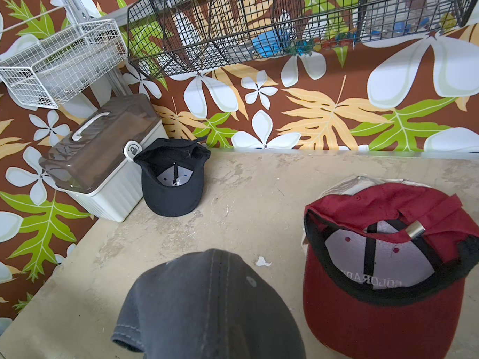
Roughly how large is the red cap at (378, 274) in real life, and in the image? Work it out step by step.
Real span ~ 25.2 cm
Edge pixels: (343, 354), (420, 183)
Span in the image = sqrt((420 - 343)**2 + (354 - 183)**2) = 188 px
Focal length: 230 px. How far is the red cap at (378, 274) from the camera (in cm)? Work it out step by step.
Distance = focal length * real span / span in the image = 230 * 25.2 / 188 = 30.8 cm
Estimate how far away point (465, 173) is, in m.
0.459
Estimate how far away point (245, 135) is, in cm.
74.3
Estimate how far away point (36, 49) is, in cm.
58.3
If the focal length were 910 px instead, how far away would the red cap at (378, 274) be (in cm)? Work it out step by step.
Distance = focal length * real span / span in the image = 910 * 25.2 / 188 = 122.0 cm
